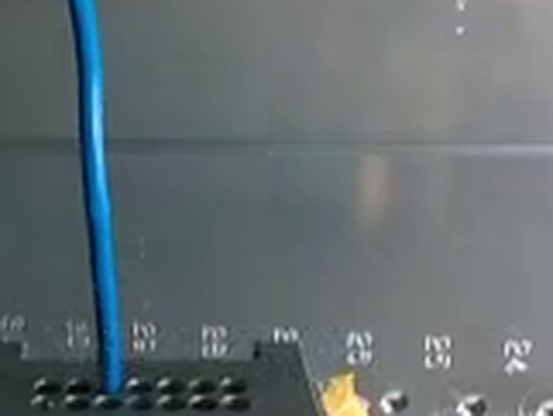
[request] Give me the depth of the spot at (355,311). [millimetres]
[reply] 285 millimetres
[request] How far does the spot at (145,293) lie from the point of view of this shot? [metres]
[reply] 0.289 metres
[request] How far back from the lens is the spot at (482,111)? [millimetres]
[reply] 274 millimetres
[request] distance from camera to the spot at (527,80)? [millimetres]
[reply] 272 millimetres
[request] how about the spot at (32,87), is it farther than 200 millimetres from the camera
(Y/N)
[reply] Y
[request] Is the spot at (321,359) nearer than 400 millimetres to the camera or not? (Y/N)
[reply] Y
